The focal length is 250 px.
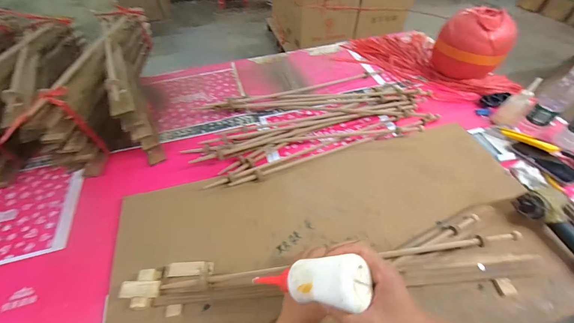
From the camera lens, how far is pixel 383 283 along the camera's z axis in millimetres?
298

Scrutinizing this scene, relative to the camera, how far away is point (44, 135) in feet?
1.829

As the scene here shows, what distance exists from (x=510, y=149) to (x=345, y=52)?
2.186ft

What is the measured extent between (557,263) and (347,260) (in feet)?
1.747

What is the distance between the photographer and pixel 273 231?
0.577 meters

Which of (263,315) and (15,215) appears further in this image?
(15,215)

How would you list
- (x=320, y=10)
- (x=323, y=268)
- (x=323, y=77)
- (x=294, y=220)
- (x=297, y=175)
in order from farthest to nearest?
(x=320, y=10) → (x=323, y=77) → (x=297, y=175) → (x=294, y=220) → (x=323, y=268)

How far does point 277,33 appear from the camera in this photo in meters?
2.019

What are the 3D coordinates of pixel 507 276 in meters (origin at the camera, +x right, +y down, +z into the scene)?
(0.436, 0.228, 0.491)

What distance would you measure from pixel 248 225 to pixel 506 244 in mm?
556

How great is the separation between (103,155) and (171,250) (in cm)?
35.6

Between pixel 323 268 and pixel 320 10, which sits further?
pixel 320 10

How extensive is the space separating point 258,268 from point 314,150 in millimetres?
365

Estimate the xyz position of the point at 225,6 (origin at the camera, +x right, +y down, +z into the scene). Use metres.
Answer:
(-0.608, -1.531, 2.446)

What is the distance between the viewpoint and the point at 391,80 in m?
0.933

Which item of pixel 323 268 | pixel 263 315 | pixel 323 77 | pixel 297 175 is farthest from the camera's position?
pixel 323 77

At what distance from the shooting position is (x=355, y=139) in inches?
29.93

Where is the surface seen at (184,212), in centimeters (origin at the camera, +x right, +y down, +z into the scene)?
(-24.5, 12.2, 59.1)

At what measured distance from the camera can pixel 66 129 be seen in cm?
59.3

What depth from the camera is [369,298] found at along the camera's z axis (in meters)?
0.289

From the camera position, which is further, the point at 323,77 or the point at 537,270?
the point at 323,77

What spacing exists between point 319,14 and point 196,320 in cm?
181.6

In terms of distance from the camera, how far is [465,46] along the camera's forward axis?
31.63 inches
